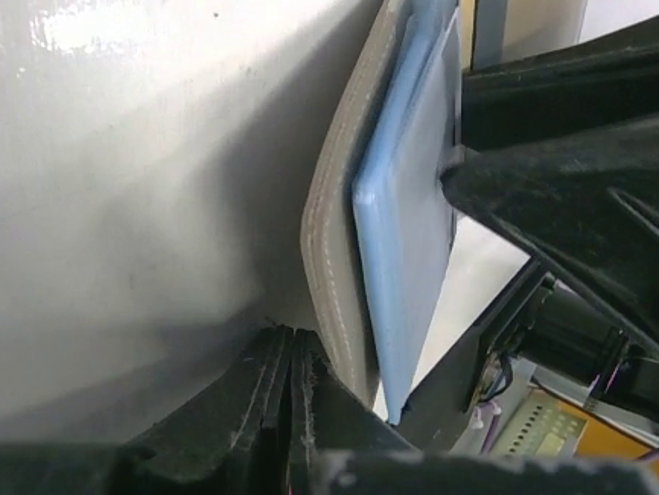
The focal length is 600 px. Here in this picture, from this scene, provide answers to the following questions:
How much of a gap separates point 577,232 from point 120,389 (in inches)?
4.42

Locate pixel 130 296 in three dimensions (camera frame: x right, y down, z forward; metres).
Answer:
(-0.035, 0.008, 0.102)

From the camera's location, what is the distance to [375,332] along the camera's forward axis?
0.131 m

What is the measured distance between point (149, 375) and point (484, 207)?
8.8 cm

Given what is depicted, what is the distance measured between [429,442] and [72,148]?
34.0cm

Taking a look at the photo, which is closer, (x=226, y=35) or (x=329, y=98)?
(x=226, y=35)

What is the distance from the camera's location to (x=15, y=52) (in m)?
0.070

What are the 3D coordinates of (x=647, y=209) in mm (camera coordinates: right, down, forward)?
(76, -9, 144)

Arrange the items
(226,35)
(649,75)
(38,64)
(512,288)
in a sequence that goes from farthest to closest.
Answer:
(512,288) → (649,75) → (226,35) → (38,64)

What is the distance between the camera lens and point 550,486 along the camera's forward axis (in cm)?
3.3

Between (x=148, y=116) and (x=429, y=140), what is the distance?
6.5 cm

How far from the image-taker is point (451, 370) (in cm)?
34.9

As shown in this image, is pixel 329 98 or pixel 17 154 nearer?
pixel 17 154

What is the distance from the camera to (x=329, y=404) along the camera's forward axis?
0.092 m

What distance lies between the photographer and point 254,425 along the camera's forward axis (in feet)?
0.277

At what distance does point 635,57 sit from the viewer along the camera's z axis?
0.497 feet

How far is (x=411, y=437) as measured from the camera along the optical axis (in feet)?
1.086

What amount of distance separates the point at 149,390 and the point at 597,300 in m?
0.115

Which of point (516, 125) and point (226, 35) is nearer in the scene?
point (226, 35)

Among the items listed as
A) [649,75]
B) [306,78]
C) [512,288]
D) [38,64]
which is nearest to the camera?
[38,64]

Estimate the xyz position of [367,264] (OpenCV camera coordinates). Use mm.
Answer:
(7, 3, 115)

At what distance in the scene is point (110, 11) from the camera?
7.9 centimetres

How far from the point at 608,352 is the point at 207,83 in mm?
395
